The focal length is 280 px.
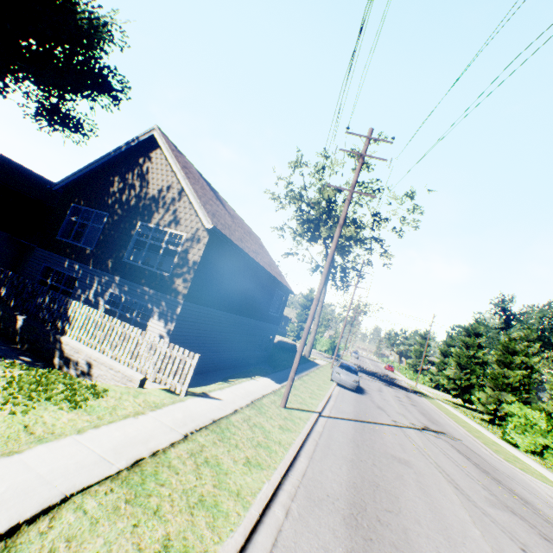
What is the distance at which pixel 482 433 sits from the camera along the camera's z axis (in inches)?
802

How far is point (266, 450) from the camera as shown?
652 cm

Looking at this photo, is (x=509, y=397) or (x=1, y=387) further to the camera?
(x=509, y=397)

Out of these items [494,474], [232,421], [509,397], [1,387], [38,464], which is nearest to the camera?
[38,464]

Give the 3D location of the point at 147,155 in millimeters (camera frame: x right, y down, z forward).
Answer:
(-6767, -6314, 14484)

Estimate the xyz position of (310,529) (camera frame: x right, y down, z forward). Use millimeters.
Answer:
(570, 4220, 4617)

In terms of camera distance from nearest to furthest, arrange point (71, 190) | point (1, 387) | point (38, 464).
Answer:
point (38, 464) → point (1, 387) → point (71, 190)

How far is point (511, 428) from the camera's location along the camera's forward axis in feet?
64.8

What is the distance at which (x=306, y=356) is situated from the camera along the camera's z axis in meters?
32.4

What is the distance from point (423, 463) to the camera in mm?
9711

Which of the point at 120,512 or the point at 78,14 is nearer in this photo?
the point at 120,512

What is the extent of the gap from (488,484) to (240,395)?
938 cm

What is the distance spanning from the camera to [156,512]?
375cm

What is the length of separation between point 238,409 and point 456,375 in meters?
39.4

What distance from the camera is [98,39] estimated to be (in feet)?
77.3

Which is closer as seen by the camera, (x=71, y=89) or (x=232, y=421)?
(x=232, y=421)

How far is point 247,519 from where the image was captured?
13.7ft

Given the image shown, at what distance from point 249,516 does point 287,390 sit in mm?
6033

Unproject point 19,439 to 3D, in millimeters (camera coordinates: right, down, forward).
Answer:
(-4053, 2568, 4359)

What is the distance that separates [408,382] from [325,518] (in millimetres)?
51595

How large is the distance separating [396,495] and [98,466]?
6645mm

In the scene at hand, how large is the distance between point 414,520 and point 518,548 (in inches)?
105

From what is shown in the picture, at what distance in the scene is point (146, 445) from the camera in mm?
5156
